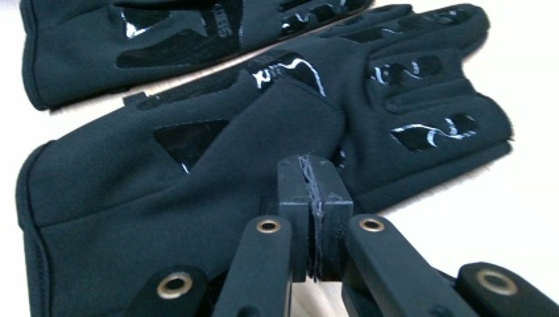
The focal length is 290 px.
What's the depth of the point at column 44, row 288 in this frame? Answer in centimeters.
Roughly 8.6 centimeters.
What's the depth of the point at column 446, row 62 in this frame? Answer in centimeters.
Roughly 12.6 centimeters.
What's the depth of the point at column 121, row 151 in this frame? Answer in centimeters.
Roughly 10.0 centimeters.
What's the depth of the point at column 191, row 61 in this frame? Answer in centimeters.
Roughly 14.9 centimeters.
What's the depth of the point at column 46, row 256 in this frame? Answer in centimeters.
Roughly 8.9 centimeters.
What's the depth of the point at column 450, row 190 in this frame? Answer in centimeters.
Roughly 11.3 centimeters.
